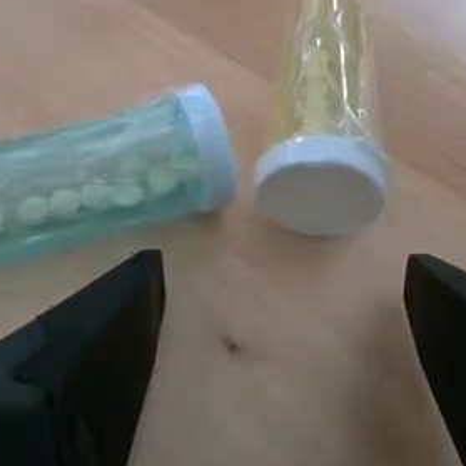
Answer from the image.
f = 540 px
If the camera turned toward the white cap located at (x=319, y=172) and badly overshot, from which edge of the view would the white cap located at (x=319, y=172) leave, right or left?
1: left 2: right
1
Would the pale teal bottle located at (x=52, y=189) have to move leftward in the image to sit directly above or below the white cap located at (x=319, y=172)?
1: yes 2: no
2
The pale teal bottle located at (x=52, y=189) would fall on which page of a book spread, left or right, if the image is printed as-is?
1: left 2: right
1
